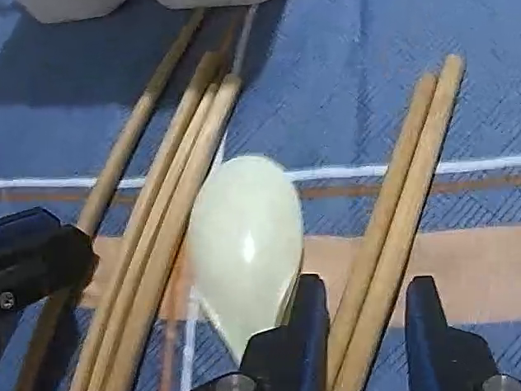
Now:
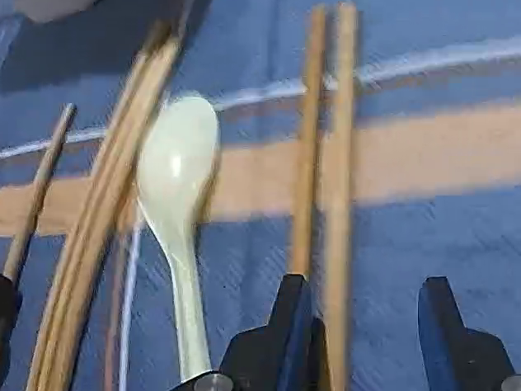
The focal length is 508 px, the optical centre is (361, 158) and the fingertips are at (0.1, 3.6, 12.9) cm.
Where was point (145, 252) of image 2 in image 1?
[204, 352]
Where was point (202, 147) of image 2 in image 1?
[282, 230]
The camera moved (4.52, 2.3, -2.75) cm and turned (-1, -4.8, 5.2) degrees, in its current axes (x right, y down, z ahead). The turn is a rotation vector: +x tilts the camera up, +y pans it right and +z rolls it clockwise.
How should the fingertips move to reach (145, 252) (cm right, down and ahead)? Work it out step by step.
In image 1: (204, 352)
Lens distortion: significant, but it mostly cancels in the depth
Without the rotation = (204, 352) rotated by (1, 4.8, -5.2) degrees = (268, 349)
Parallax in x = 268 - 145 = 123 px
Pixels from centre = 268 - 361 = -93 px
Depth = (focal length * move right - pixels from centre * move ahead) / parallax = (508 * 4.52 - (-93) * (-2.75)) / 123 = (2296.16 - 255.75) / 123 = 2040.41 / 123 = 16.6 cm
Right of the camera: about -7.7 cm
Down from the camera: about 3.3 cm
Offset = (right, down, depth) - fingertips = (-7.7, 3.3, 16.6) - (0.1, 3.6, 12.9) = (-7.8, -0.3, 3.7) cm
If I closed now, would that point be between the fingertips? no
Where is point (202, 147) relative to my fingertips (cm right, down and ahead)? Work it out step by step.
In image 1: (282, 230)
Lens distortion: small
Without the rotation = (282, 230) rotated by (1, 4.8, -5.2) degrees = (332, 225)
Parallax in x = 332 - 202 = 130 px
Pixels from centre = 332 - 361 = -29 px
Depth = (focal length * move right - pixels from centre * move ahead) / parallax = (508 * 4.52 - (-29) * (-2.75)) / 130 = (2296.16 - 79.75) / 130 = 2216.41 / 130 = 17.0 cm
Right of the camera: about -5.6 cm
Down from the camera: about -0.4 cm
Offset = (right, down, depth) - fingertips = (-5.6, -0.4, 17.0) - (0.1, 3.6, 12.9) = (-5.7, -4.0, 4.1) cm
If I closed now, would that point be between the fingertips? no
